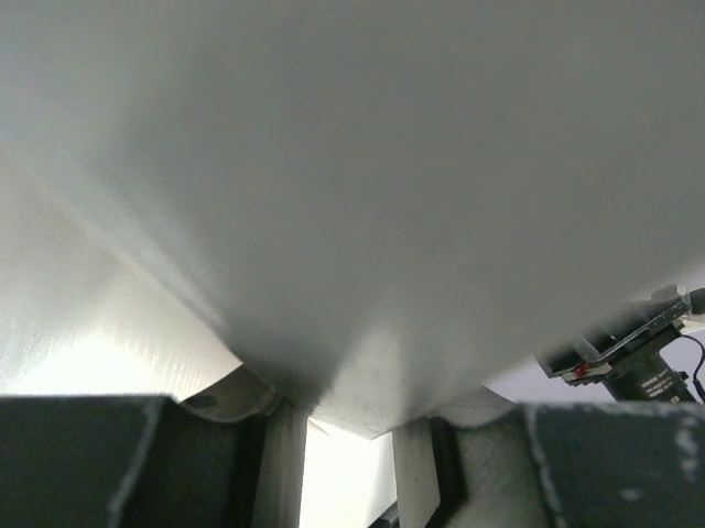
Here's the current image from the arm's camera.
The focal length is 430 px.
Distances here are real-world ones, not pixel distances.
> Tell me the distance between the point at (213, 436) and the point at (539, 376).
About 32.9 inches.
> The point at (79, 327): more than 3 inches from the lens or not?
Yes.
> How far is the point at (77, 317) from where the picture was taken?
About 5.0 inches.
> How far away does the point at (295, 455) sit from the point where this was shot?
About 3.4 inches.
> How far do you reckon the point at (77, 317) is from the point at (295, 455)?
About 3.4 inches.
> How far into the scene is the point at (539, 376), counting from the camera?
About 30.8 inches.
